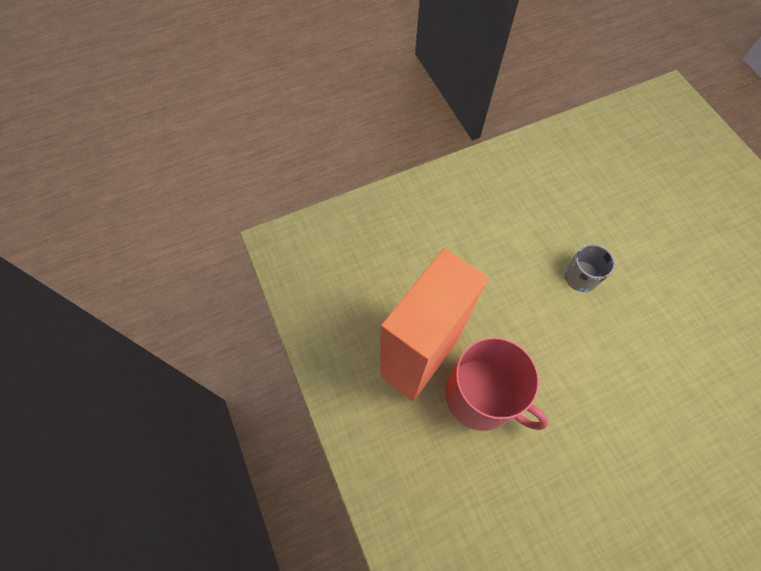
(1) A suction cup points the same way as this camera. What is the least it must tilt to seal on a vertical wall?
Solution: 66°
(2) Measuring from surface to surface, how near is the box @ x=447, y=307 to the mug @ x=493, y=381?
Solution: 1.9 centimetres
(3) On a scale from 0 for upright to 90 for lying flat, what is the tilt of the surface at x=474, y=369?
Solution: 90°
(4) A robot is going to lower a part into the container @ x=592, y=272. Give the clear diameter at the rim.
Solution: 4.9 centimetres
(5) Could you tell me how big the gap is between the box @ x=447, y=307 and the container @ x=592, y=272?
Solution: 19.3 centimetres
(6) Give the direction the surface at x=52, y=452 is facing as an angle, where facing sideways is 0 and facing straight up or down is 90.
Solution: 0°
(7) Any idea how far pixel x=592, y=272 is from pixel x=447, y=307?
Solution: 36.2 centimetres
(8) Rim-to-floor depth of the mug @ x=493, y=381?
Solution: 10.2 centimetres
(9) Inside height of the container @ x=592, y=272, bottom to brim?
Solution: 4.9 centimetres
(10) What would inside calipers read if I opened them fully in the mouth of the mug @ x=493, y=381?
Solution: 9.2 centimetres
